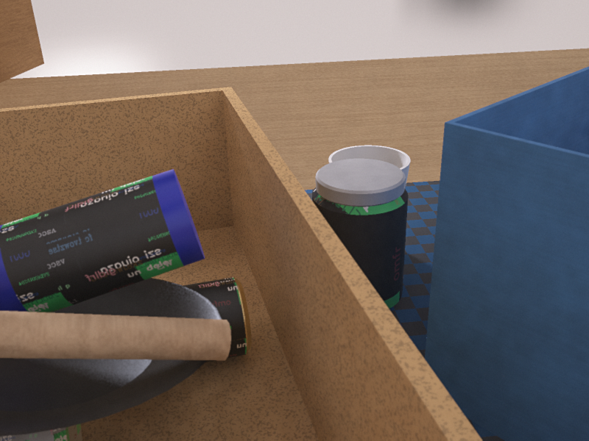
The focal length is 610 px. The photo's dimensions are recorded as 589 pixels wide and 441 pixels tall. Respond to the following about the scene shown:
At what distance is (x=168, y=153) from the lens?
0.681 meters

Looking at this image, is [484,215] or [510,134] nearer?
[484,215]

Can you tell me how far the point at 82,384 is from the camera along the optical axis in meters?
0.374

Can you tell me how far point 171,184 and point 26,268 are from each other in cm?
10.4

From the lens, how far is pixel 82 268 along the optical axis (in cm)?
39.0

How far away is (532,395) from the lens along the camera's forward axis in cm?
40.3

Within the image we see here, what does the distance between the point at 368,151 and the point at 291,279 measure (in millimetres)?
269

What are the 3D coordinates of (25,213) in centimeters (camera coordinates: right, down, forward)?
(-29.5, -0.8, 66.8)

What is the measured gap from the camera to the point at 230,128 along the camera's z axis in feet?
2.135

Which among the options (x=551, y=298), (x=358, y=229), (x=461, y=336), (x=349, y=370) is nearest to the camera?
(x=349, y=370)

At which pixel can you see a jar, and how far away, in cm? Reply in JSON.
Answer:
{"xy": [367, 217], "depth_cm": 52.0}

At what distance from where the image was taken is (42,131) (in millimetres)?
636

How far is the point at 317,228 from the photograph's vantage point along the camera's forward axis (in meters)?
0.367

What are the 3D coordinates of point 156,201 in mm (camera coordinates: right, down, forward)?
(-90, -12, 397)

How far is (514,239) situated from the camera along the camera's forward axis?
37.4 centimetres

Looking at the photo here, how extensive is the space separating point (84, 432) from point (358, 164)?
0.323m

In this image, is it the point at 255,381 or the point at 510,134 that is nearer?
the point at 510,134

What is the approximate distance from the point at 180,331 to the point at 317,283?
8.6cm
